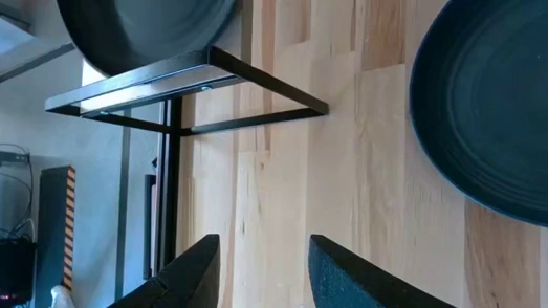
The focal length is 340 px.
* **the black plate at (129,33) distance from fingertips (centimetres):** 26
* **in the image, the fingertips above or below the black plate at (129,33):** below
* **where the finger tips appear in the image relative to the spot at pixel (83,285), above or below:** above
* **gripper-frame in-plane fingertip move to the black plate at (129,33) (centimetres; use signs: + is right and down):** -10, -8
